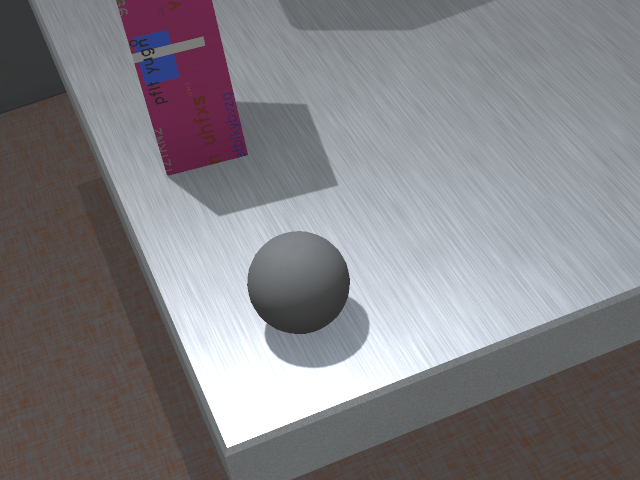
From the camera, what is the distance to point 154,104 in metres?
0.563

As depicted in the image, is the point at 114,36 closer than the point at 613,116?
No

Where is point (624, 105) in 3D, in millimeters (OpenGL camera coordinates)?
(139, 61, -579)

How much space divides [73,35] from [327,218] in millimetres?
227

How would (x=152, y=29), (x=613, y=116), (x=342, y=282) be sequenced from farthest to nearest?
(x=613, y=116) → (x=152, y=29) → (x=342, y=282)

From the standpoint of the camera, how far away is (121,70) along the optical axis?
0.664 metres

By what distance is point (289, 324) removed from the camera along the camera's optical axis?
0.481 metres

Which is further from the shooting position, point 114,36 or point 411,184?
point 114,36

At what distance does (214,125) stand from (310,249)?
0.121 m

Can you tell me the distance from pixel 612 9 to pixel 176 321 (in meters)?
0.282

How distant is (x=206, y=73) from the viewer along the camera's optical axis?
559mm

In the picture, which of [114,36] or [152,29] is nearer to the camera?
[152,29]

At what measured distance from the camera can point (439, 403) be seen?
48.8 centimetres

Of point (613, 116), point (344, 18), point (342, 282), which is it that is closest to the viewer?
point (342, 282)

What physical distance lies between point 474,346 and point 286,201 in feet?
0.406

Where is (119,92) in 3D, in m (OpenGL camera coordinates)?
(-0.102, 0.075, -0.649)

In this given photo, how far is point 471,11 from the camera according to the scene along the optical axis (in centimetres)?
65.7

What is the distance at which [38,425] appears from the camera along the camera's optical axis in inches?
63.97

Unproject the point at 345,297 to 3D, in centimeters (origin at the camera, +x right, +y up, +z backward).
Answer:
(1.0, -2.2, -48.7)

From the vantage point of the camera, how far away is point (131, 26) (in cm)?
53.7

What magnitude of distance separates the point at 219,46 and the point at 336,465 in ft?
3.341

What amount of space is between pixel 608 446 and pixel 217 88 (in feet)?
3.366

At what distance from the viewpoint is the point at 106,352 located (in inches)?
67.16
